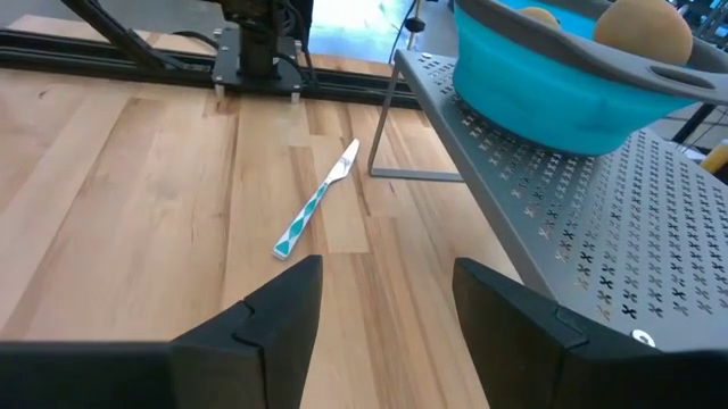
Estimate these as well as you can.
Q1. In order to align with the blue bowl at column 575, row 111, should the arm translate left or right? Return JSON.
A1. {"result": "right"}

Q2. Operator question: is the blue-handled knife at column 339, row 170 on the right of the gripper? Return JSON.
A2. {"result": false}

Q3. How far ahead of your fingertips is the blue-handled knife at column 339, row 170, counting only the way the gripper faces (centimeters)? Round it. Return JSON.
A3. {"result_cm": 34}

